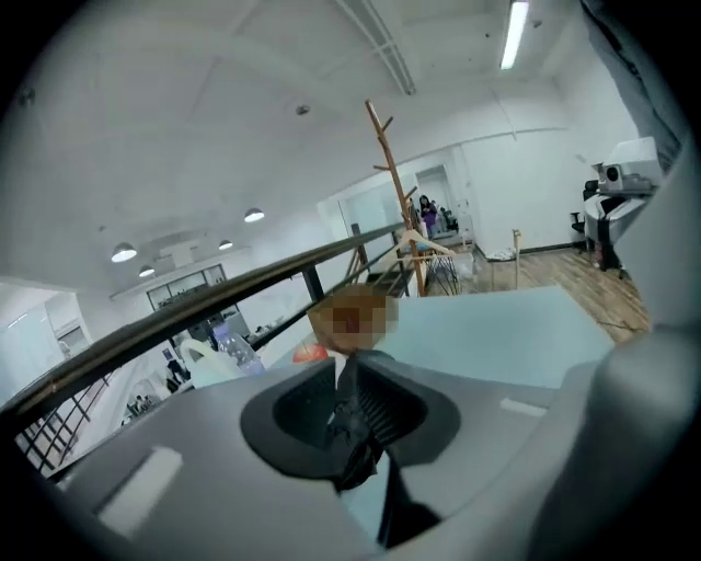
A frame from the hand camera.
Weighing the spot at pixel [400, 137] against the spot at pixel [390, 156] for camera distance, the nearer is the spot at pixel [390, 156].
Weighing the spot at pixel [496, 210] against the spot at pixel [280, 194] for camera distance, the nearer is the spot at pixel [496, 210].
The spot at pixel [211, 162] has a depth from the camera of 8.4 ft.
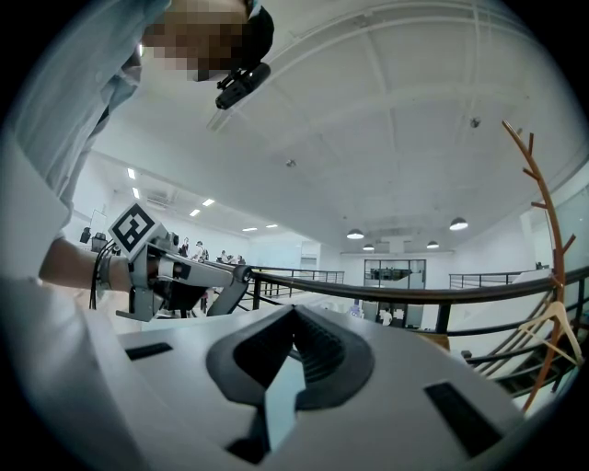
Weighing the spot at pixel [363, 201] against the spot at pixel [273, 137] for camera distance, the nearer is the spot at pixel [273, 137].
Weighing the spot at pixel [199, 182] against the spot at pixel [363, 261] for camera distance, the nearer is the spot at pixel [199, 182].
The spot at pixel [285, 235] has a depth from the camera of 19.9 ft.
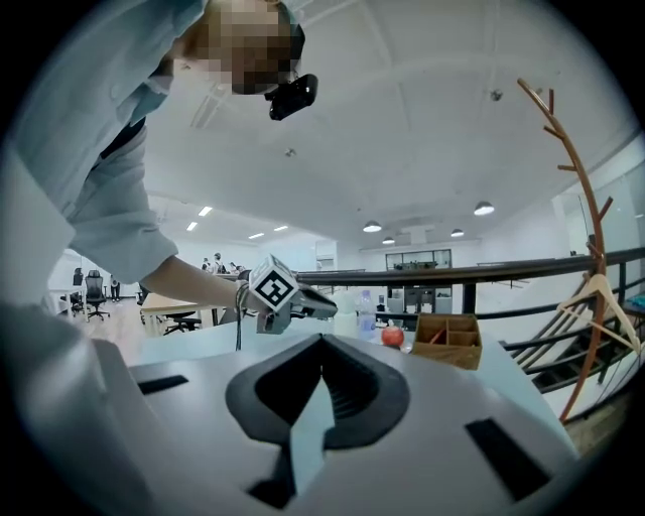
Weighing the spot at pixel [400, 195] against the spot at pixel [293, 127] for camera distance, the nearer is the spot at pixel [293, 127].
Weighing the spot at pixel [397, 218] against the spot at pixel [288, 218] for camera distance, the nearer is the spot at pixel [288, 218].
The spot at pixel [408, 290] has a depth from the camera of 23.3 ft.
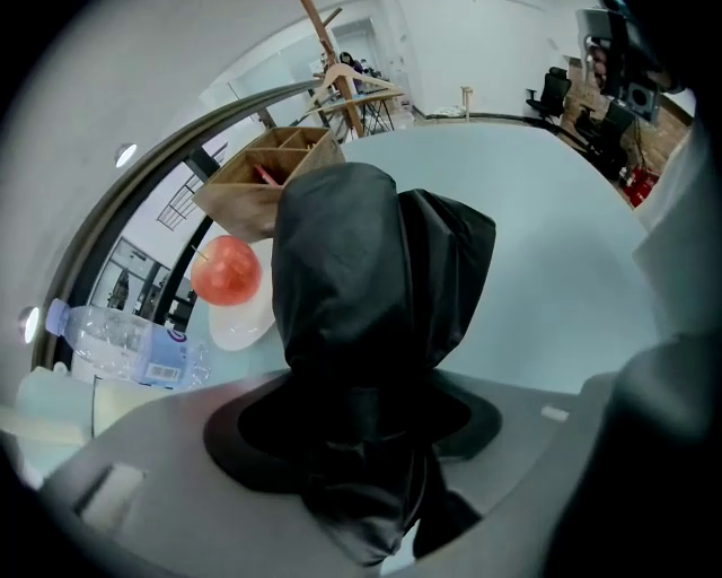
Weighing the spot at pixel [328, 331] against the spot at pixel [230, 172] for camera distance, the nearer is the spot at pixel [328, 331].
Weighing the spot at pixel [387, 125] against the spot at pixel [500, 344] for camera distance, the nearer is the spot at pixel [500, 344].
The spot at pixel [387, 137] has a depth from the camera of 1.1 ft.
